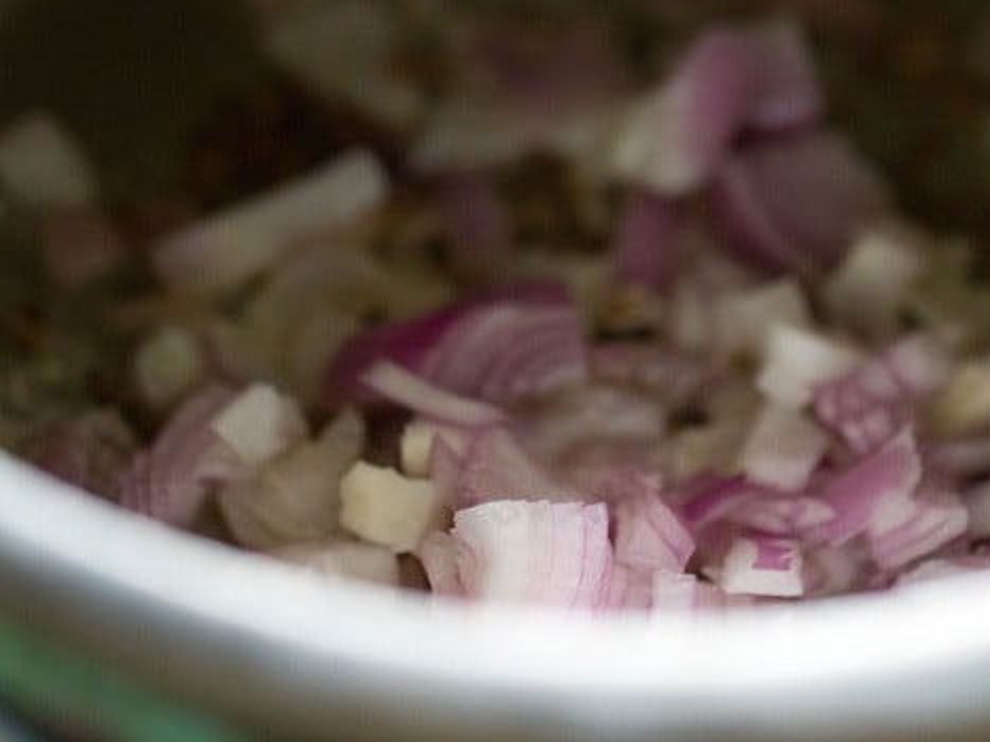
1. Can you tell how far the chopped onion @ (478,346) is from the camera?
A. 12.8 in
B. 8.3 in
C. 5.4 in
B
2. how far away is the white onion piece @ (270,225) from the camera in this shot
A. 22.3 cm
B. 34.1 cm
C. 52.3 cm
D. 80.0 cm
A
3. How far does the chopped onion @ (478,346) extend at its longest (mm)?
20 mm
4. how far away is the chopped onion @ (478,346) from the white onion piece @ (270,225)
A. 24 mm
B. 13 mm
A
